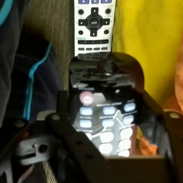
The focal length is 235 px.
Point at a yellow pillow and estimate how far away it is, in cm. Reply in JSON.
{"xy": [149, 20], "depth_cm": 24.1}
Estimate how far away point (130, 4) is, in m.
0.259
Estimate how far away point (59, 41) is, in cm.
32.9
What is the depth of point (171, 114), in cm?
12.7
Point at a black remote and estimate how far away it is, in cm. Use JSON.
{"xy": [101, 92], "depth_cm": 14.4}
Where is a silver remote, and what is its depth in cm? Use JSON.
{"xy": [95, 5], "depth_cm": 27.7}
